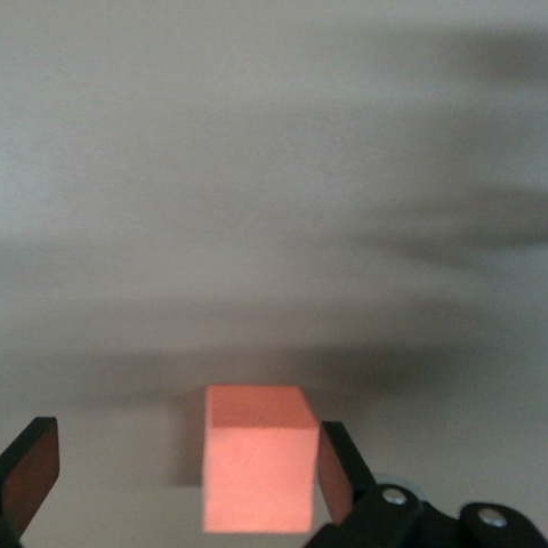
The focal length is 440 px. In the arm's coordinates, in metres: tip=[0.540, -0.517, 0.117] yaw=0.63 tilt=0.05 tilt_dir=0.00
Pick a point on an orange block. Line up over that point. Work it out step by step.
Orange block: at (259, 470)
Going straight down, the gripper lands at: (194, 353)
Error right in the image ~ 0.034 m
Error up in the image ~ -0.050 m
Image right, in the arm's axes = (cos(yaw), sin(yaw)) = (cos(0.63), sin(0.63)) = (0.808, 0.589)
Image up, in the arm's axes = (-sin(yaw), cos(yaw)) = (-0.589, 0.808)
Move = error right * image right + error up * image up = 0.034 * (0.808, 0.589) + (-0.050) * (-0.589, 0.808) = (0.057, -0.020) m
New position = tip + move = (0.540, -0.517) + (0.057, -0.020) = (0.597, -0.537) m
Length of the move = sqrt(0.057**2 + (-0.020)**2) = 0.060 m
Lined up to begin with (within 0.02 m)? 0.060 >= 0.02, so no
